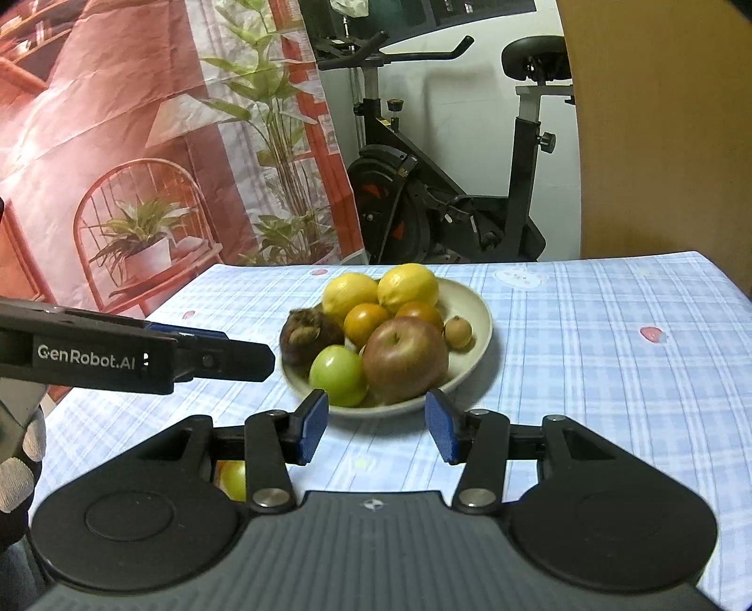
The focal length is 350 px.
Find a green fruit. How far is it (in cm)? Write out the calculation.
Location: (339, 376)
Edges: (318, 354), (364, 399)
Size in the image = sqrt((364 - 318)^2 + (399 - 354)^2) = 64 px
Real size ≈ 4.8 cm
Depth = focal length * real size / size in the image = 350 * 4.8 / 64 = 26.2 cm
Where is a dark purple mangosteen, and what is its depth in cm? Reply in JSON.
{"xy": [305, 335], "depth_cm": 28.0}
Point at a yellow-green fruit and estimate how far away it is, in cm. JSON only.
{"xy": [232, 479], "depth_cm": 18.0}
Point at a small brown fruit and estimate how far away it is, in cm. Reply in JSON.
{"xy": [458, 331], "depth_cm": 28.5}
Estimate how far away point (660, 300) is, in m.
0.274
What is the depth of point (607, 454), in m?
0.063
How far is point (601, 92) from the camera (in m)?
0.322
